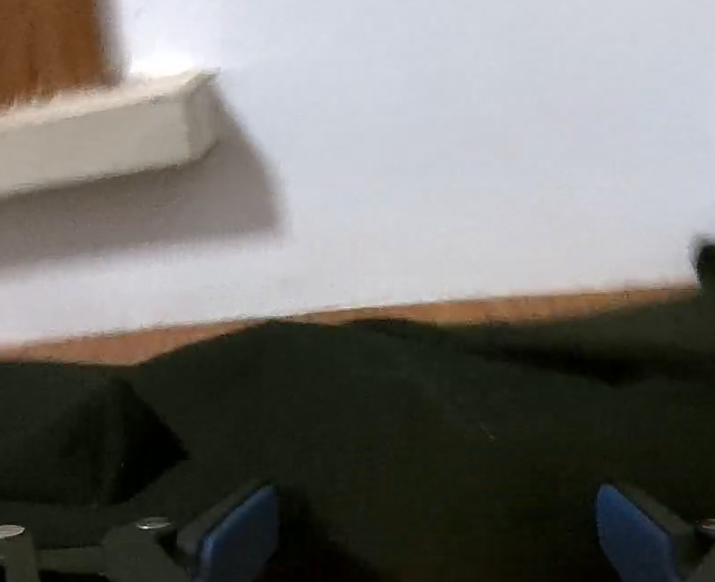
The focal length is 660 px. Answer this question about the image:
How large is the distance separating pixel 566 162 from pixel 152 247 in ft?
0.679

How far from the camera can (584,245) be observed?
13.45 inches

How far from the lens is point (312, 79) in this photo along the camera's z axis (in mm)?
301

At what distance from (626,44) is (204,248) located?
0.227 metres

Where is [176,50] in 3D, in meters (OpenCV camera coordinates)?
(-0.081, -0.106, 0.285)

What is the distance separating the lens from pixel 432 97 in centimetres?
31.0

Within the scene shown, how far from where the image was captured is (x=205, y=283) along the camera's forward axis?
0.337 m

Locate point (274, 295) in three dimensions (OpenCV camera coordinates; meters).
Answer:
(-0.041, 0.002, 0.341)

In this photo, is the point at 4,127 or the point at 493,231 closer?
the point at 4,127

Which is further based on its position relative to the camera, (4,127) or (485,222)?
(485,222)

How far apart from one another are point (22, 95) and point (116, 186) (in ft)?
0.220

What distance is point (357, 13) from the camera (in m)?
0.291

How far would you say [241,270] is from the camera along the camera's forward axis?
0.337 meters

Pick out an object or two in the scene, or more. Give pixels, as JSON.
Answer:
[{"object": "black garment", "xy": [467, 422]}]

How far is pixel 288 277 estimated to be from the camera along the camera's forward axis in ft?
1.113

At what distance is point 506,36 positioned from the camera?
0.982 feet

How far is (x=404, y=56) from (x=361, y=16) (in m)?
0.027
